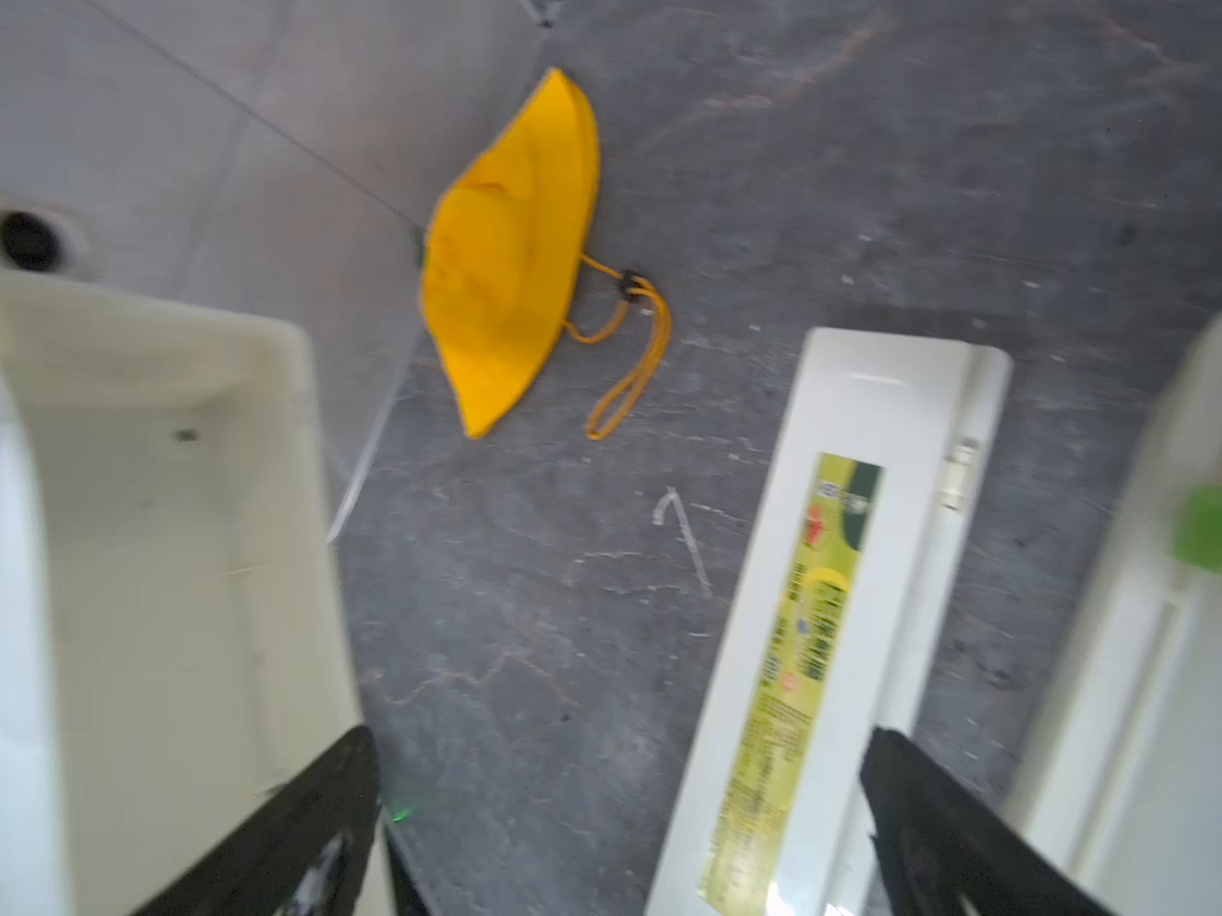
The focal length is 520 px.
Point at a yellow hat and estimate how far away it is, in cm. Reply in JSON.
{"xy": [511, 250], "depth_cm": 43.2}
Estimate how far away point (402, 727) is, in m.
0.422
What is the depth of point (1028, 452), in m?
0.241
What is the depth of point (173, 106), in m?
0.429
